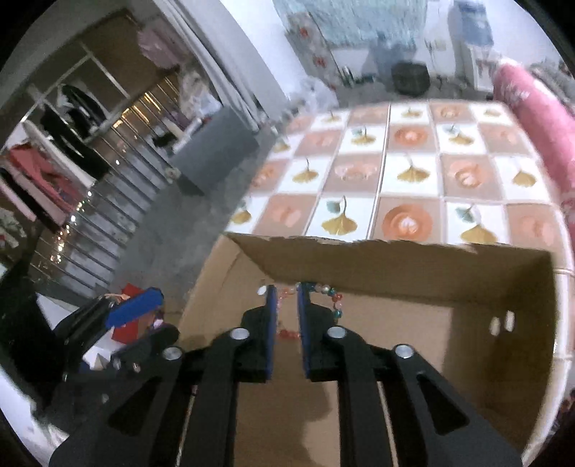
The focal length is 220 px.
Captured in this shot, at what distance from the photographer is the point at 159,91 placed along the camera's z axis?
6.028 feet

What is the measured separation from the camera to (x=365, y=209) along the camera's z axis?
290 millimetres

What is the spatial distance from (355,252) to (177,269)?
134.7 centimetres

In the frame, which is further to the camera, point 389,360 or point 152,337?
point 152,337

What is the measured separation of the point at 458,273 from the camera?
132 millimetres

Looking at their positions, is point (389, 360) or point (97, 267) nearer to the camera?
point (389, 360)

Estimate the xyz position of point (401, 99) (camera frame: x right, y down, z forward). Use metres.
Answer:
(0.804, -0.950, 1.148)

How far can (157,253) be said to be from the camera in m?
1.525

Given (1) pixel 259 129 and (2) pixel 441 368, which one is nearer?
(2) pixel 441 368

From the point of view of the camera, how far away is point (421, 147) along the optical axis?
0.300 m

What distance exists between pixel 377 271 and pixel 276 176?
0.309 meters

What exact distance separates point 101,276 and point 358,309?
2.623 metres

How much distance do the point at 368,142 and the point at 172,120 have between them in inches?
101.84

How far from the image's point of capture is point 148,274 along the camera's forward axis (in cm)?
144.0

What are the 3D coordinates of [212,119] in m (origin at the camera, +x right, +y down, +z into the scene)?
(-0.487, -0.796, 1.276)

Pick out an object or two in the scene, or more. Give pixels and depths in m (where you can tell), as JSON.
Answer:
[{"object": "bracelet", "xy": [335, 299]}, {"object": "box", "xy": [395, 259], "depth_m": 0.150}]

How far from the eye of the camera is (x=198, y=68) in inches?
53.79

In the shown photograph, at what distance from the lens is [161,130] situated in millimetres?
2051
